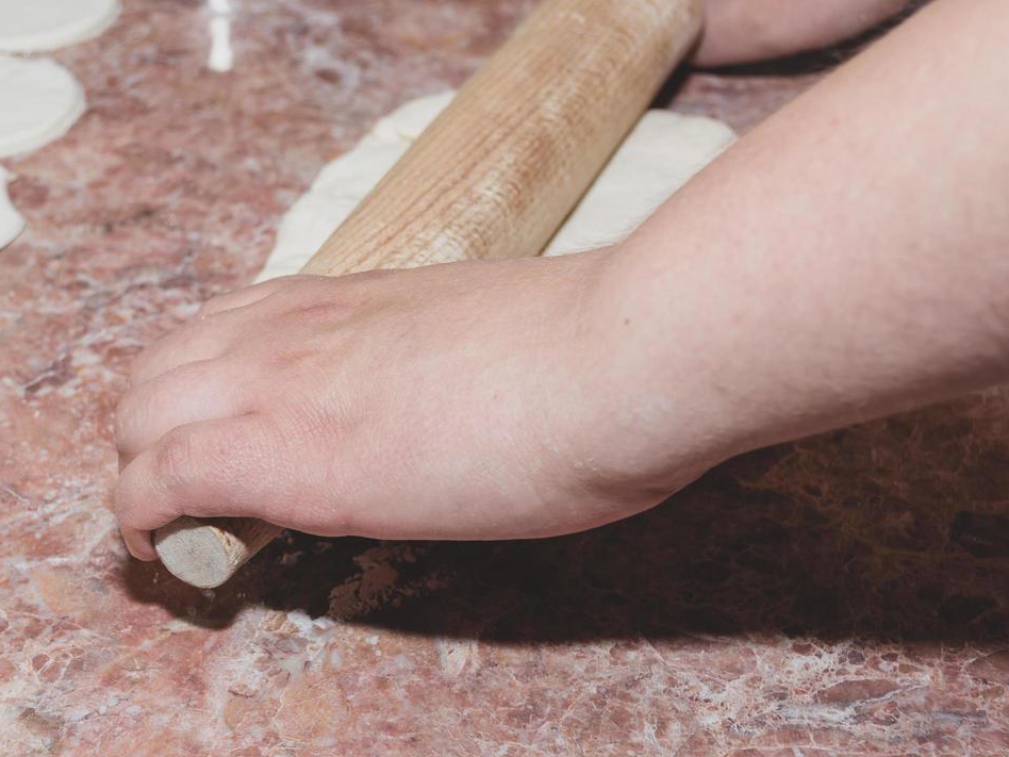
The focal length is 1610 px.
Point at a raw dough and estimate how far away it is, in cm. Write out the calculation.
Position in the image: (579, 232)
Edge pixels: (283, 217), (729, 143)
Span in the image = sqrt((729 - 283)^2 + (217 - 143)^2) = 452 px
Actual span: about 17.4 cm
Depth = focal length * actual span / span in the image = 1610 * 17.4 / 452 = 62.0 cm
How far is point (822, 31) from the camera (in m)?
0.686
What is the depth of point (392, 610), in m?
0.479
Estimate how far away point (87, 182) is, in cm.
62.9
